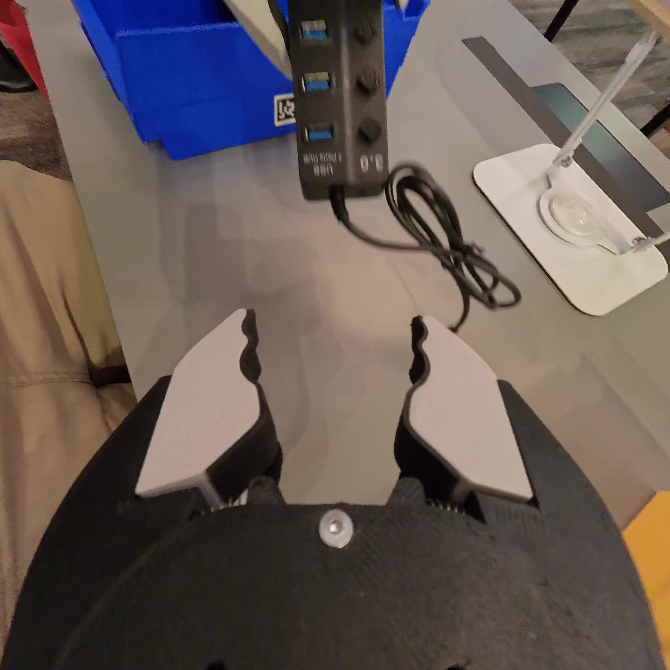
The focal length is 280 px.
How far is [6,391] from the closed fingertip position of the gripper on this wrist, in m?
0.248

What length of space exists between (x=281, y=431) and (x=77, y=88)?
0.421 m

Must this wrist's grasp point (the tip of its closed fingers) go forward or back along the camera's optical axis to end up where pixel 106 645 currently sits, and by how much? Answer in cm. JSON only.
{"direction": "back", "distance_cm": 10.6}

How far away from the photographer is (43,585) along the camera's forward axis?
1.78 inches

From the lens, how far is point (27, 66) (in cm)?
95.0

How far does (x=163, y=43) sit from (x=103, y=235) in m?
0.153

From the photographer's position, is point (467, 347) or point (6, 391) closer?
point (467, 347)

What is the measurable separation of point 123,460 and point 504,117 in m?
0.560

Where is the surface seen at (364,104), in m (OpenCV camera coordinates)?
(0.014, -0.112, 0.137)

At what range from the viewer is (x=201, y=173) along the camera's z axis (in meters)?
0.289

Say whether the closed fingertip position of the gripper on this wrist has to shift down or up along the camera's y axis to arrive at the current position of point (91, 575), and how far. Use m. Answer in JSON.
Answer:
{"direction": "down", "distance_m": 0.050}

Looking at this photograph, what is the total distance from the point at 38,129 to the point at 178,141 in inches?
55.31

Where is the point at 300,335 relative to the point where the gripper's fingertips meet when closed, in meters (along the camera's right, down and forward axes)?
(-0.030, 0.011, 0.102)

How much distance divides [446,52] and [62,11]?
0.513 meters

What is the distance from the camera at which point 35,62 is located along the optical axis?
3.113 feet

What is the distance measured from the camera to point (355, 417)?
0.228 metres

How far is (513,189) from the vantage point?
1.134 feet

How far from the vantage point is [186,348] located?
22.7cm

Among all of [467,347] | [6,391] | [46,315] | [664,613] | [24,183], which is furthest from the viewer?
[24,183]

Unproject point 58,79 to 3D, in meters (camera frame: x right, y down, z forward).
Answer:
(-0.296, -0.274, 0.301)

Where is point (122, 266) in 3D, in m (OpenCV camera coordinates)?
(-0.183, -0.059, 0.242)

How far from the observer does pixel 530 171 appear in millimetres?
362

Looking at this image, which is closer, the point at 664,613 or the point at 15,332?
the point at 664,613

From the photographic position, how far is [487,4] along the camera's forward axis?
51.4 cm

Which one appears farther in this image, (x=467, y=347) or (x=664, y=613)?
(x=664, y=613)

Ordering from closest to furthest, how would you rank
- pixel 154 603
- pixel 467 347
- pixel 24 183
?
pixel 154 603 → pixel 467 347 → pixel 24 183

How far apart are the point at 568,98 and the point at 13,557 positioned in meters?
0.813
